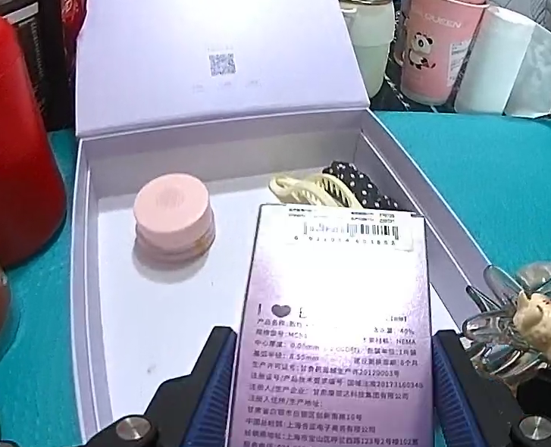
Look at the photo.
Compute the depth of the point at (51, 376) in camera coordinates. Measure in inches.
9.3
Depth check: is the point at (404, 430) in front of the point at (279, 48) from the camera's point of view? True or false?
True.
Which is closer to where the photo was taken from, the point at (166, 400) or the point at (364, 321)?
point at (166, 400)
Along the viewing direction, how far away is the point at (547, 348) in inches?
4.0
